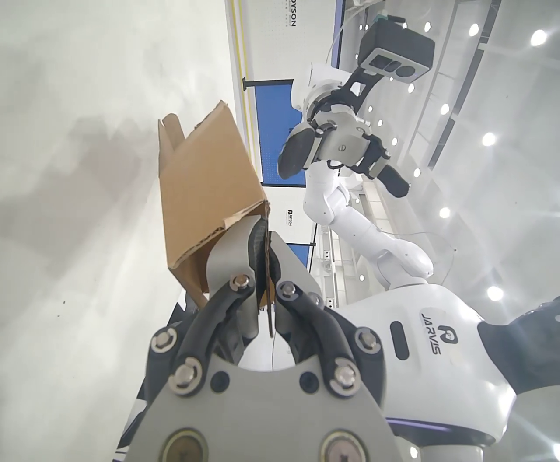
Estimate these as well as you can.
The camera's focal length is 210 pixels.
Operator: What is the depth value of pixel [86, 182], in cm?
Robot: Looking through the camera, pixel [86, 182] is about 18.3 centimeters away.
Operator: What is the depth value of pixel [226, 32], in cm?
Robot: Looking through the camera, pixel [226, 32] is about 46.8 centimeters away.
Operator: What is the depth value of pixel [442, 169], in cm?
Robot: Looking through the camera, pixel [442, 169] is about 402.9 centimeters away.
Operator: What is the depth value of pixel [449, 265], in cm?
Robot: Looking through the camera, pixel [449, 265] is about 389.1 centimeters away.
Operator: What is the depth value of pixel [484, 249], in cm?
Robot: Looking through the camera, pixel [484, 249] is about 321.0 centimeters away.
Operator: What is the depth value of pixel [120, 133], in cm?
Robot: Looking through the camera, pixel [120, 133] is about 21.6 centimeters away.
